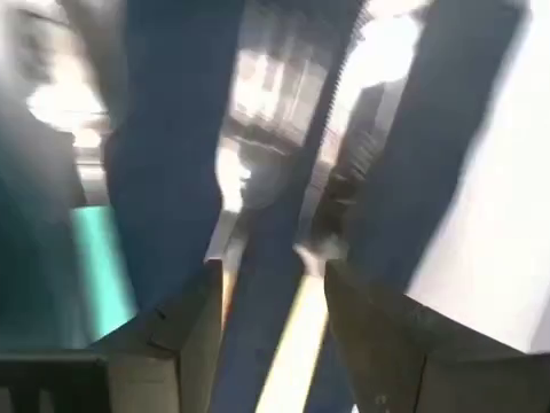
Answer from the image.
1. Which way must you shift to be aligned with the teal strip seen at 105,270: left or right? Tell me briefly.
Left!
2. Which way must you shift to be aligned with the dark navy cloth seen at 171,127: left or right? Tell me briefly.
Left!
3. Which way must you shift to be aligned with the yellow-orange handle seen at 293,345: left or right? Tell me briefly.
Right!
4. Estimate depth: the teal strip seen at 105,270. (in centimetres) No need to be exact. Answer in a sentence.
The depth is 15 cm.
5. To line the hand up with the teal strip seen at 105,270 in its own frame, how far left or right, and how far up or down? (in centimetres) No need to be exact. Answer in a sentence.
Move the gripper 7 cm left and 2 cm down.
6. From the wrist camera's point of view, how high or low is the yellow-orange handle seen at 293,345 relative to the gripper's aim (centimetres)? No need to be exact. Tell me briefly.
Around 4 cm down, I think.
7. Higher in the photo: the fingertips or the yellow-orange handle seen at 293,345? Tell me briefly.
In the photo, the fingertips appear higher than the yellow-orange handle seen at 293,345.
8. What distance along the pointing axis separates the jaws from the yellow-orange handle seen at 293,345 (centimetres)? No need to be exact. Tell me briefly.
2 cm forward.
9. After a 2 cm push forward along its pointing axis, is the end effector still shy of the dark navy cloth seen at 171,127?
yes
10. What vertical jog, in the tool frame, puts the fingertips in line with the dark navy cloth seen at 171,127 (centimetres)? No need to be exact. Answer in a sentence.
You need 4 cm up.
